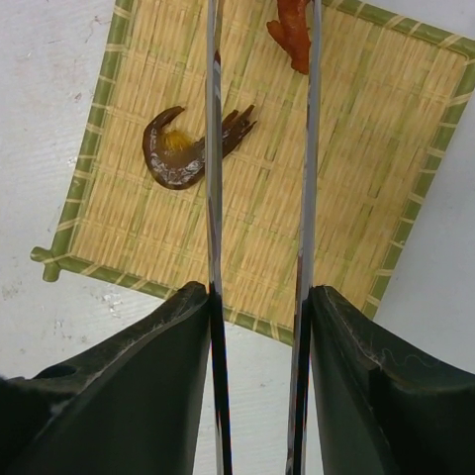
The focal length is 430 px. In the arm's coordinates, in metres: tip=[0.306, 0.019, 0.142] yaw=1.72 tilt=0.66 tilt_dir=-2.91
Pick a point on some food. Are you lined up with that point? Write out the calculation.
Food: pixel (286, 29)
Spot straight below the gripper: (273, 222)
Offset right in the picture ~ 0.007 m
Offset up in the picture ~ 0.113 m
Picture right, in the arm's axes = (cos(yaw), sin(yaw)) = (cos(1.72), sin(1.72)) = (-0.149, 0.989)
Picture up, in the arm's axes = (-sin(yaw), cos(yaw)) = (-0.989, -0.149)
Move = offset right * picture right + offset up * picture up = 0.007 * (-0.149, 0.989) + 0.113 * (-0.989, -0.149) = (-0.113, -0.010) m
Target = tip + move = (0.306, 0.019) + (-0.113, -0.010) = (0.193, 0.009) m
Distance to move = sqrt((-0.113)**2 + (-0.010)**2) = 0.113 m
Lined up (within 0.02 m)? 0.113 >= 0.02, so no
